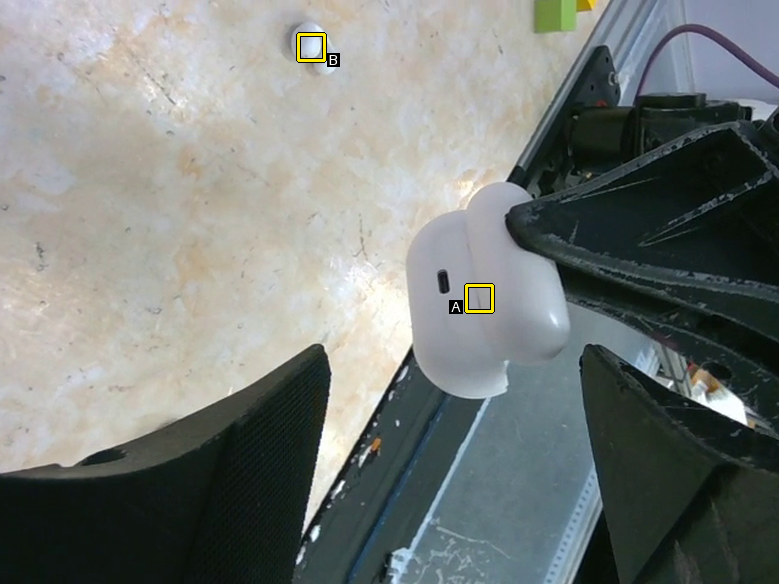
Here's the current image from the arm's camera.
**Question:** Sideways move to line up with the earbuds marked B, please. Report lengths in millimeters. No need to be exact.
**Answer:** 76 left

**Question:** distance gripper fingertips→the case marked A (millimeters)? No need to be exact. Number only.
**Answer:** 19

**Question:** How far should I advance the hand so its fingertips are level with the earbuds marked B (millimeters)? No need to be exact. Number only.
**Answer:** 192

